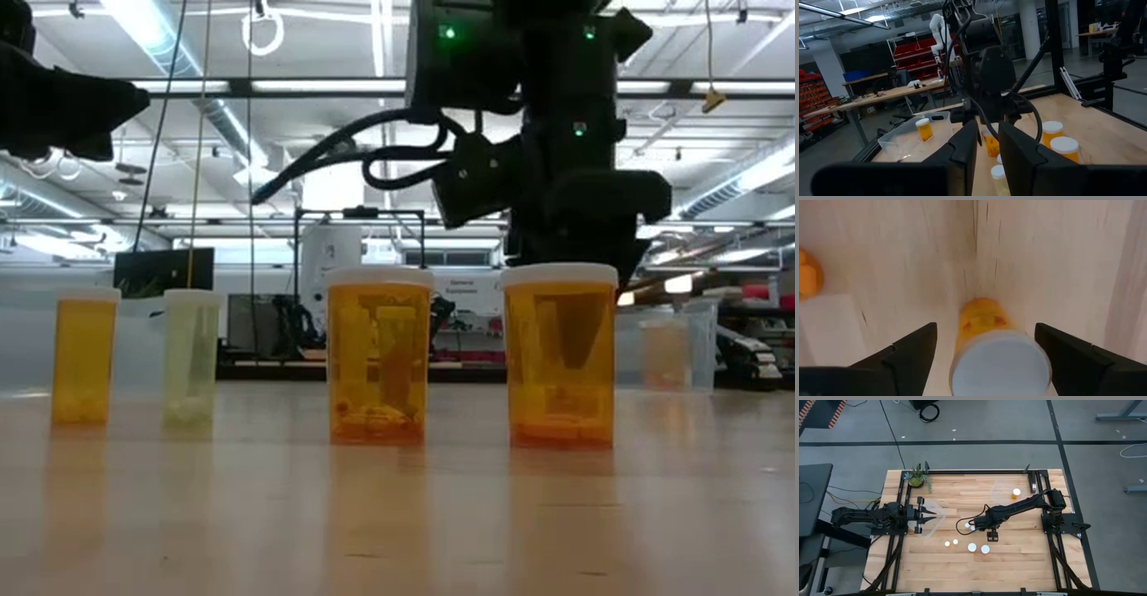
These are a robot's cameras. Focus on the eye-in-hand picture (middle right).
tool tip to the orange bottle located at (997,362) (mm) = 31
